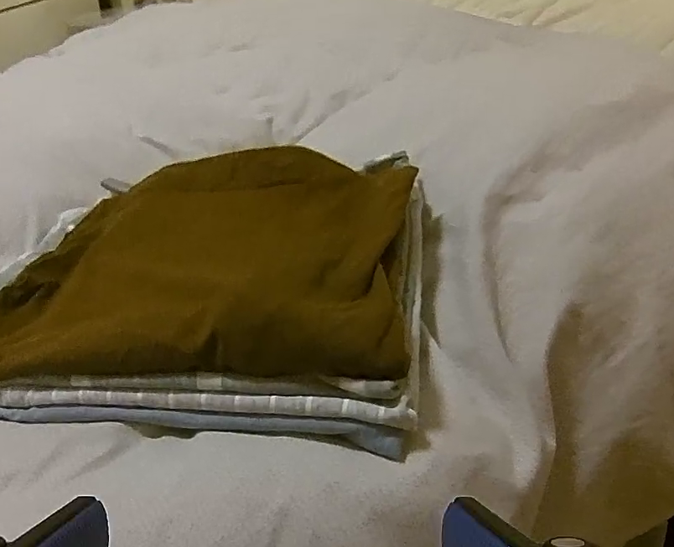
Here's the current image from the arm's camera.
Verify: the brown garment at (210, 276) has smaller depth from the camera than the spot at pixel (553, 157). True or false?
true
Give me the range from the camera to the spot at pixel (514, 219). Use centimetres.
about 40.0 centimetres
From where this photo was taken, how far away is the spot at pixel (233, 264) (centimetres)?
about 34.5 centimetres
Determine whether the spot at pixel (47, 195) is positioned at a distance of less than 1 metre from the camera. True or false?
true
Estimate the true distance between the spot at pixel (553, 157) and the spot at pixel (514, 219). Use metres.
about 0.081 metres
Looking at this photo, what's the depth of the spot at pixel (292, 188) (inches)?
about 16.1 inches
